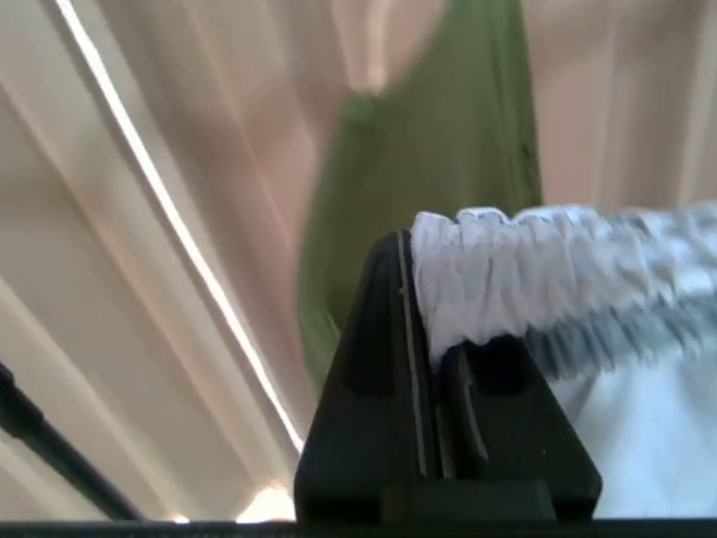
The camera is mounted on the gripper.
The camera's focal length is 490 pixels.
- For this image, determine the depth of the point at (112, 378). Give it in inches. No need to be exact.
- It's 25 in away.
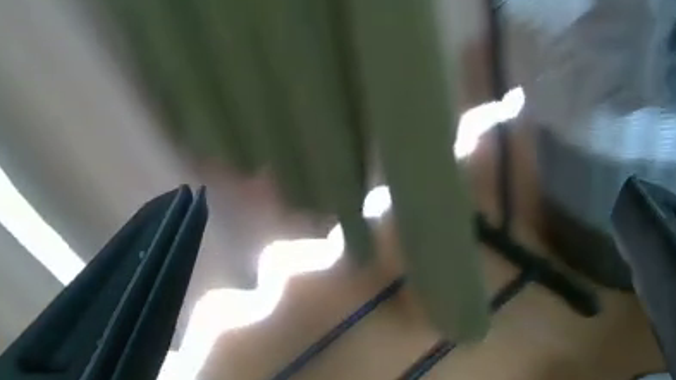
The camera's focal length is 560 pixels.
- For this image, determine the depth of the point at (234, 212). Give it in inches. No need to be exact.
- It's 34 in away.
